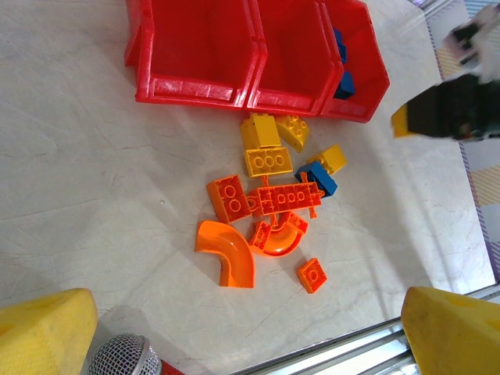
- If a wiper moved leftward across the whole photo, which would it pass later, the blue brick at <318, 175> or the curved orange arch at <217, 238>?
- The curved orange arch.
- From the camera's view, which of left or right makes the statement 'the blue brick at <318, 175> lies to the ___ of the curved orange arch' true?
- Right.
